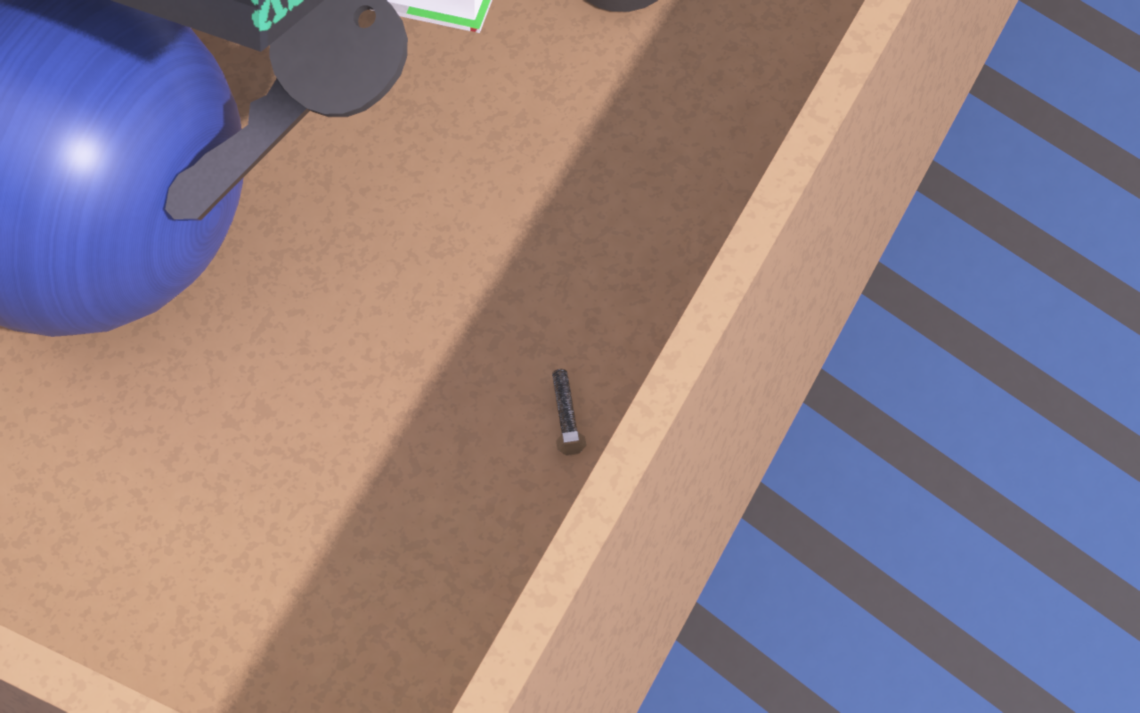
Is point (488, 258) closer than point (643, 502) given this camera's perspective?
No

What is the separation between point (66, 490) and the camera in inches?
16.85

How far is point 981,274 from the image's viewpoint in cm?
44.8

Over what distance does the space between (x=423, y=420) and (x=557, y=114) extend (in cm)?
7.5

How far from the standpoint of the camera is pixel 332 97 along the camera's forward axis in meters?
0.40

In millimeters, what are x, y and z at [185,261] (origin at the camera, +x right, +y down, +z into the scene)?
(-69, -17, 417)

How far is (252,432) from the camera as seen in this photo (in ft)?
1.42

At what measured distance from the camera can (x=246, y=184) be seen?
46.4 centimetres

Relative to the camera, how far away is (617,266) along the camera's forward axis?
0.45m

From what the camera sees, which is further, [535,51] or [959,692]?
[535,51]

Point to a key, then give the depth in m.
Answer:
[307,79], 0.401 m

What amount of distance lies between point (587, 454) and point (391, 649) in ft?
0.17

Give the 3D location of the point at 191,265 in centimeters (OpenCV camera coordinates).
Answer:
(-6.8, -1.7, 42.0)

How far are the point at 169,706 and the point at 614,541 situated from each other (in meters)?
0.10

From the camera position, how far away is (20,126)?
395mm

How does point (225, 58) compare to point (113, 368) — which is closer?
point (113, 368)

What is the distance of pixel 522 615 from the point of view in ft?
1.08

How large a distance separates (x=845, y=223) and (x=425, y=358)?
0.09 metres
